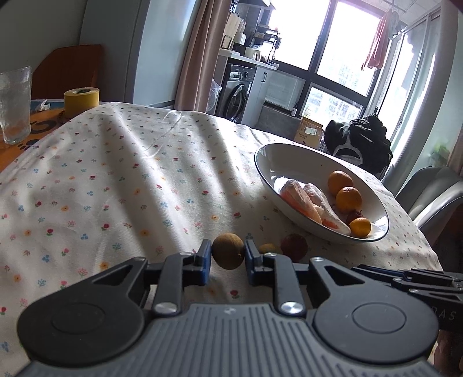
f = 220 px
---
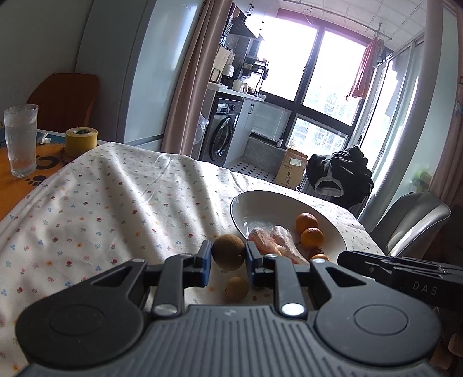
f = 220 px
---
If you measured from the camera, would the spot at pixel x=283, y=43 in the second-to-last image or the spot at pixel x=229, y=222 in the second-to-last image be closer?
spot at pixel x=229, y=222 in the second-to-last image
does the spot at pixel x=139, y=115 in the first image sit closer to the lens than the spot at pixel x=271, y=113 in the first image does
yes
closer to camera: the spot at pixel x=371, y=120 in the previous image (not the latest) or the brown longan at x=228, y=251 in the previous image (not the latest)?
brown longan at x=228, y=251 in the previous image (not the latest)
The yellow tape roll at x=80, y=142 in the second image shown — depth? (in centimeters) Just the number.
38.1
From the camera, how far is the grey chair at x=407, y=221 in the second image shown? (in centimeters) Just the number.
91.4
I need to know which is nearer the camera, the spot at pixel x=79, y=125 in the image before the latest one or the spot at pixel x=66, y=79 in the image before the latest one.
spot at pixel x=79, y=125 in the image before the latest one
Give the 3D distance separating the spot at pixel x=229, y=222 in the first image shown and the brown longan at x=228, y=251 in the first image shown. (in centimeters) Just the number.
8.0
